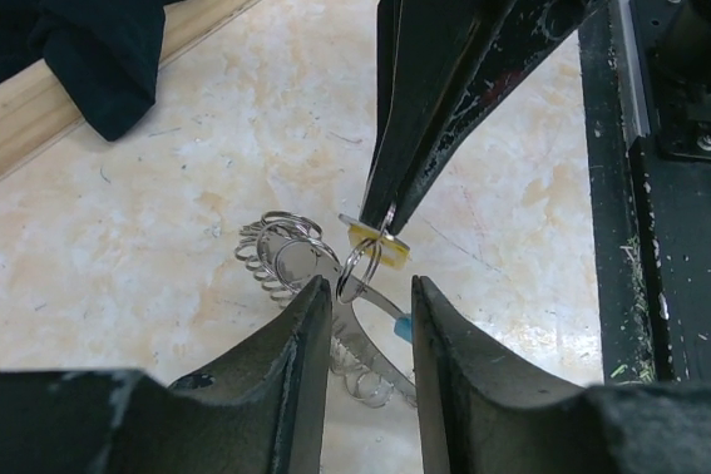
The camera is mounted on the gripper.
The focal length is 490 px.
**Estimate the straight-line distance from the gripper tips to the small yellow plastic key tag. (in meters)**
About 0.015 m from the small yellow plastic key tag.

